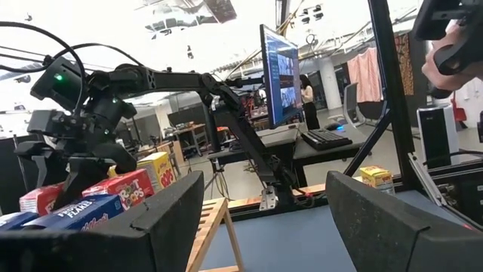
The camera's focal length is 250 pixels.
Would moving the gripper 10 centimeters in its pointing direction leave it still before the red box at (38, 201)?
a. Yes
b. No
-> a
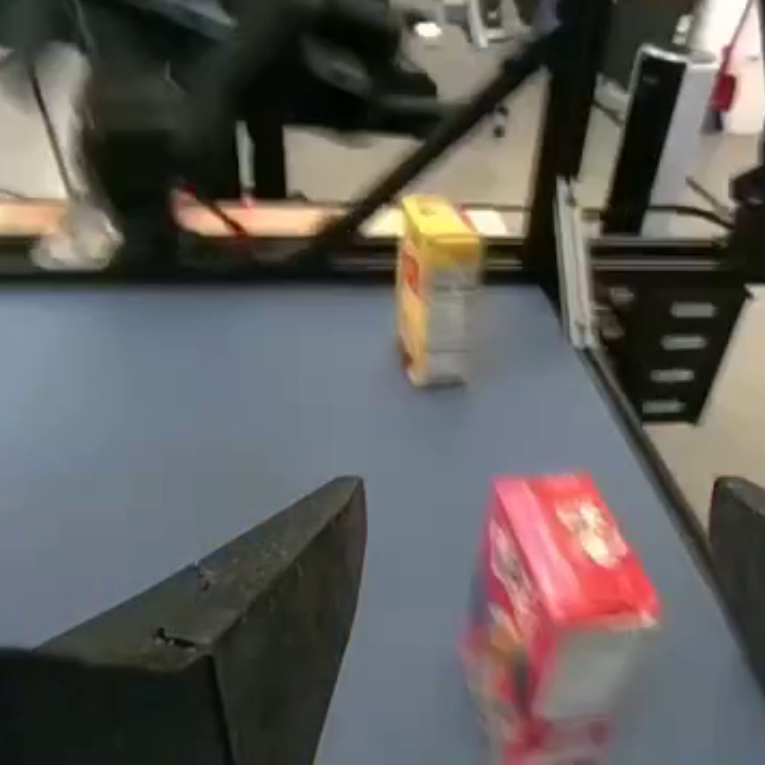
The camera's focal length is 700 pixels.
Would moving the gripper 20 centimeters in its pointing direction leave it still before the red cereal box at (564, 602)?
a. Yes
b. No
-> b
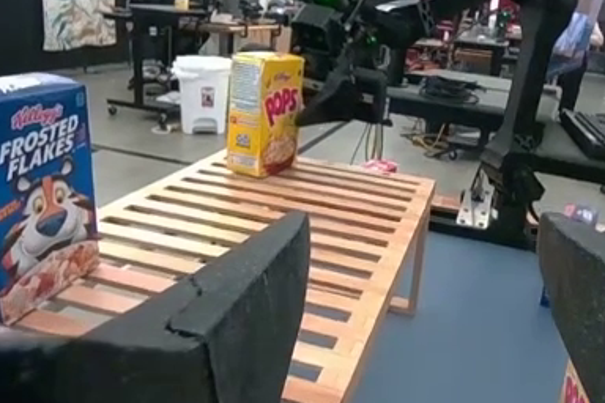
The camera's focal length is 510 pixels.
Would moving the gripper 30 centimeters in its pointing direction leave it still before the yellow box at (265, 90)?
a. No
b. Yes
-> b
